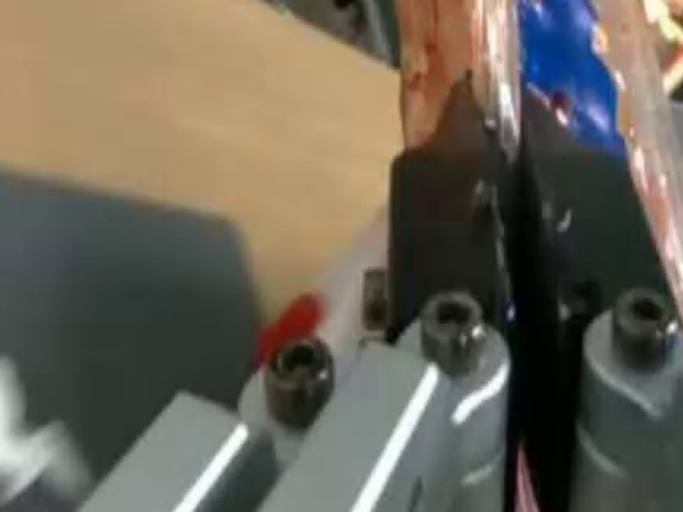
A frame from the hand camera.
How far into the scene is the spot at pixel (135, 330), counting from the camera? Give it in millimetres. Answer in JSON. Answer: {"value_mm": 482}
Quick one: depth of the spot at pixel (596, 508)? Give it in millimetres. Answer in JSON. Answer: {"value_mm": 97}
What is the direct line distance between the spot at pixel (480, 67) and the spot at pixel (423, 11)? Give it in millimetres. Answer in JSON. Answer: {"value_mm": 15}
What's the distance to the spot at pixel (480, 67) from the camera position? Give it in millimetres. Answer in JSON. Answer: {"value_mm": 128}
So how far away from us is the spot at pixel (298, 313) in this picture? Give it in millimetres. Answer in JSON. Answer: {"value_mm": 518}
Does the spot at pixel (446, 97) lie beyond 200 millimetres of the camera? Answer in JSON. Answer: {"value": false}
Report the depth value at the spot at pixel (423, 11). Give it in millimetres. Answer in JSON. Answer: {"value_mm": 136}
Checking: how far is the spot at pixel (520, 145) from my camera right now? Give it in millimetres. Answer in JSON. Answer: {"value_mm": 126}
